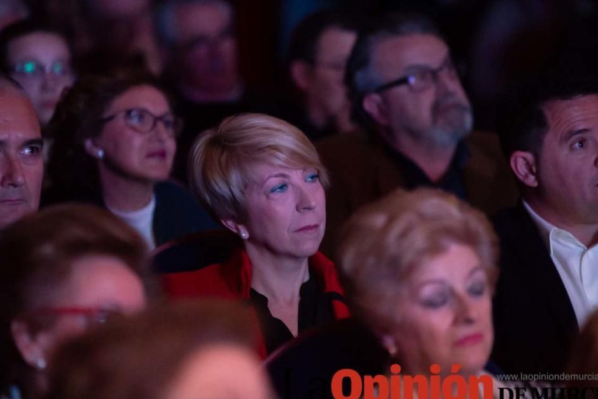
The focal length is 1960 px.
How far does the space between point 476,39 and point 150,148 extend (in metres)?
3.24

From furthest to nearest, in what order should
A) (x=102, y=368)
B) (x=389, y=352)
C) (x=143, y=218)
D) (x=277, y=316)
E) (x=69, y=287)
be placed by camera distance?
(x=143, y=218), (x=277, y=316), (x=389, y=352), (x=69, y=287), (x=102, y=368)

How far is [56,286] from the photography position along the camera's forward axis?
3.13m

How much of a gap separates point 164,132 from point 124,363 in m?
4.27

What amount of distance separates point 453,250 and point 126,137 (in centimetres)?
307

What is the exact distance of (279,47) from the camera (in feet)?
35.3

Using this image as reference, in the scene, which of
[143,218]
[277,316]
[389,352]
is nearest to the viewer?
[389,352]

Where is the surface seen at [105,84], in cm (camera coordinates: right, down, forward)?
(-65, -39, 659)

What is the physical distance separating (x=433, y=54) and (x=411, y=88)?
0.15 m

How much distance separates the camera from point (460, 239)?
362 centimetres

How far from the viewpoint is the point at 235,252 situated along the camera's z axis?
195 inches

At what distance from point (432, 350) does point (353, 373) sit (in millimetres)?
335

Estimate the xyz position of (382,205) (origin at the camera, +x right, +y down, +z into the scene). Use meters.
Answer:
(0.16, 0.01, 3.73)

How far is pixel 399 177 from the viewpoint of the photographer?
682 cm

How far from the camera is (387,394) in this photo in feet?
11.7

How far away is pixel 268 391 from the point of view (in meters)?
2.55

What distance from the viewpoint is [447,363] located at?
3.54 m

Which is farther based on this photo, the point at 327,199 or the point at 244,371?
the point at 327,199

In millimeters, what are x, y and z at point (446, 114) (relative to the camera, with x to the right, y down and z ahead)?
(530, -307, 7043)

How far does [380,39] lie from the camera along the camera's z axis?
726 centimetres

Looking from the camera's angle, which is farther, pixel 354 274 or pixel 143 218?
pixel 143 218

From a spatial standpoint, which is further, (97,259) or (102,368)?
(97,259)

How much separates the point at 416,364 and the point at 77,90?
3.21 m
